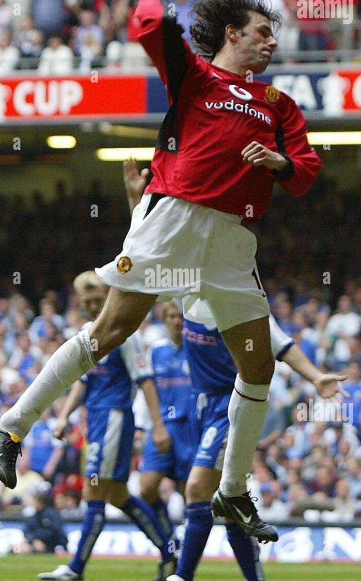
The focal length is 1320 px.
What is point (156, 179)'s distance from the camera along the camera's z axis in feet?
19.6

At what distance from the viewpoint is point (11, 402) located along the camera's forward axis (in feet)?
51.2

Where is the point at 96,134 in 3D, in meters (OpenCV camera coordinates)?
(-1.23, -2.30, 19.50)

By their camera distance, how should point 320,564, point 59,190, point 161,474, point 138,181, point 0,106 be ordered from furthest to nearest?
point 59,190 → point 0,106 → point 320,564 → point 161,474 → point 138,181

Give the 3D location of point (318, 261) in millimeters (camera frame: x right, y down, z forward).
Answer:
(1845, -392, 17625)

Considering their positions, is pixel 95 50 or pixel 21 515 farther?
pixel 95 50

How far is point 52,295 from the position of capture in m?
17.6

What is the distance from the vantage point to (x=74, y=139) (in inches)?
776

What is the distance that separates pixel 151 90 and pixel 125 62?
48cm

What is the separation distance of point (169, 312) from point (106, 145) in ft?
35.8

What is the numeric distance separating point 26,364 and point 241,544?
29.2 feet

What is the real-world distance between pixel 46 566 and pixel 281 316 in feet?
19.9

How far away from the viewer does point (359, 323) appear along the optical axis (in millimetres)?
15815

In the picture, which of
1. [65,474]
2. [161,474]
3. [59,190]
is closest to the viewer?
[161,474]

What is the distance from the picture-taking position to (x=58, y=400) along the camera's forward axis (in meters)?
15.0

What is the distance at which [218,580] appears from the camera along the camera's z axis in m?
9.61

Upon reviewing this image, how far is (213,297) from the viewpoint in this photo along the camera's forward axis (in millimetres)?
5927

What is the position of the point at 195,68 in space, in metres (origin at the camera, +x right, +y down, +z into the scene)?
(0.07, -0.98, 5.83)

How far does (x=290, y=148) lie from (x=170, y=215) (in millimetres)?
677

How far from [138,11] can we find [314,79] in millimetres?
10313

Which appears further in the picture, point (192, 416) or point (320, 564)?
point (320, 564)

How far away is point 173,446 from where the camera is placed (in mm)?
9209

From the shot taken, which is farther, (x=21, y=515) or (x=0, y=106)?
(x=0, y=106)
